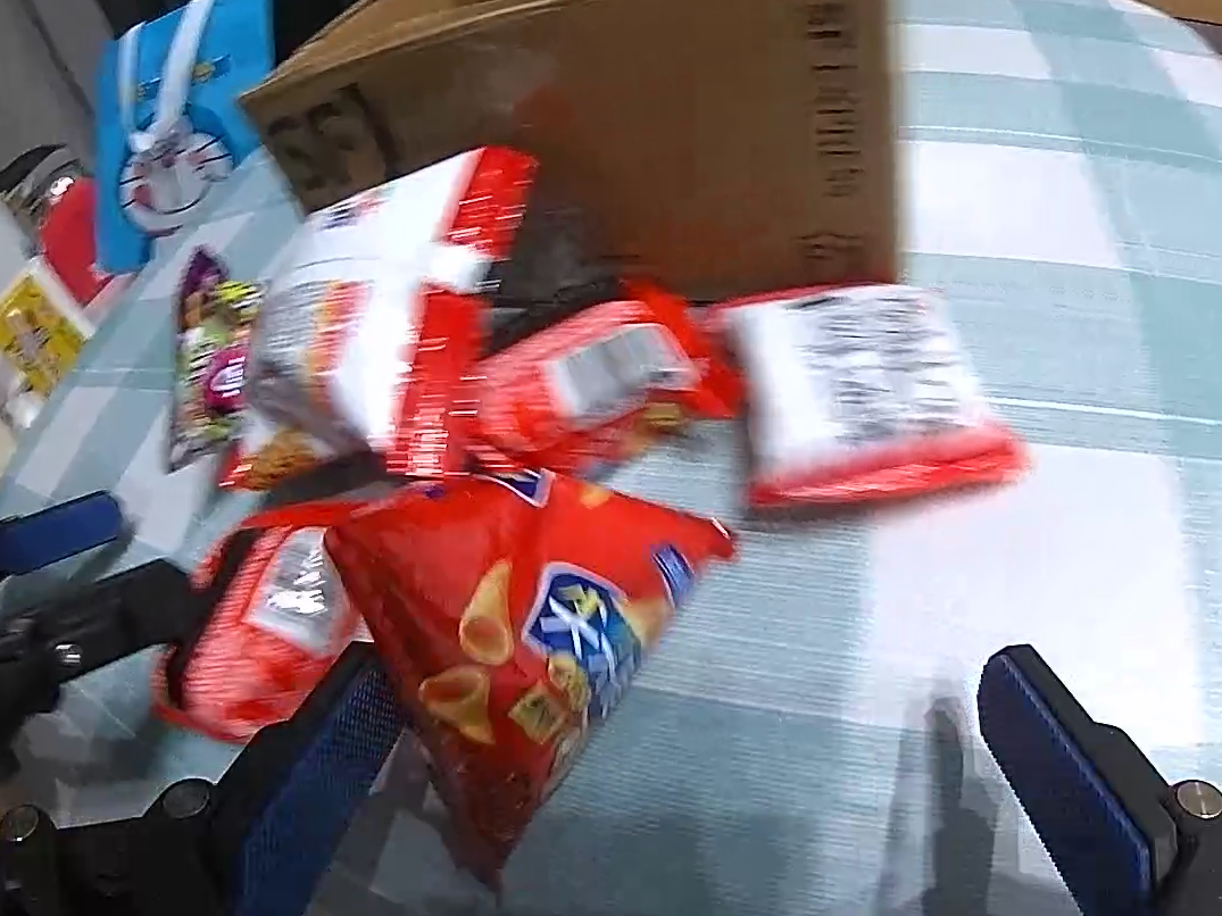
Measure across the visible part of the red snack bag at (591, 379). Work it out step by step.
True span ≈ 4.2 cm
Edges: (566, 319), (624, 458)
Apparent span = √((624 - 566)² + (458 - 319)²) = 151 px
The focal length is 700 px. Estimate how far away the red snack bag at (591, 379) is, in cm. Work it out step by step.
Depth = focal length × true span / apparent span = 700 × 4.2 / 151 = 19.5 cm
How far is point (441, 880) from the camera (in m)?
0.138
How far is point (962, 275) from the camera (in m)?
0.221
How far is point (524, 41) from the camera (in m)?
0.159
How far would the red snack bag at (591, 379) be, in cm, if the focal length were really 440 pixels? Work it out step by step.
Depth = focal length × true span / apparent span = 440 × 4.2 / 151 = 12.2 cm
